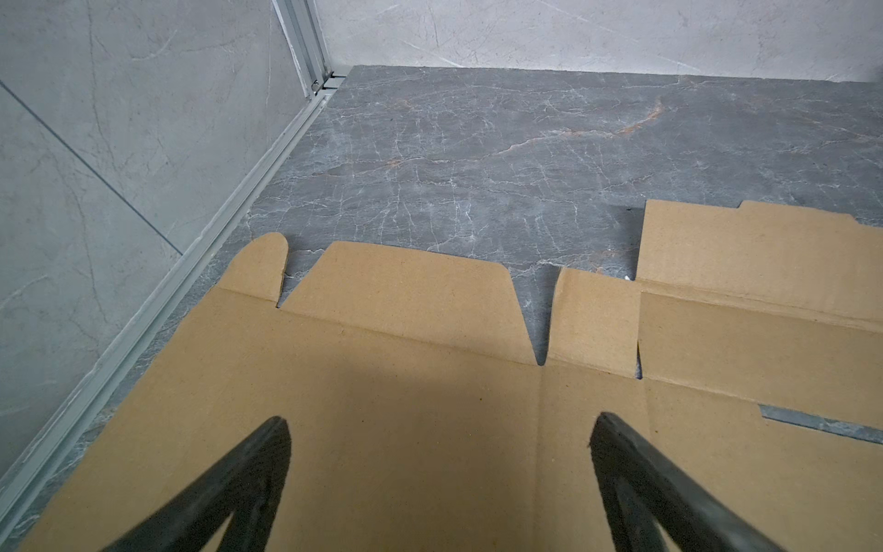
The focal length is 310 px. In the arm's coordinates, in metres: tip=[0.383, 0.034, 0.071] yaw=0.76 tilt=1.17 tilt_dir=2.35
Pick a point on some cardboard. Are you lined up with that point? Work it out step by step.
Cardboard: at (439, 434)
Spot straight below the gripper: (445, 472)
Gap right in the image ≈ -0.002 m
Gap up in the image ≈ 0.015 m
Image right, in the arm's axes = (cos(yaw), sin(yaw)) = (cos(0.76), sin(0.76)) = (0.725, 0.689)
Image up, in the arm's axes = (-sin(yaw), cos(yaw)) = (-0.689, 0.725)
Move = gap right · image right + gap up · image up = -0.002 · (0.725, 0.689) + 0.015 · (-0.689, 0.725) = (-0.012, 0.009) m
New position = tip + move = (0.383, 0.034) + (-0.012, 0.009) = (0.371, 0.043) m
Distance to move = √((-0.012)² + 0.009²) = 0.015 m
Lined up (within 0.02 m)? 0.015 < 0.02, so yes
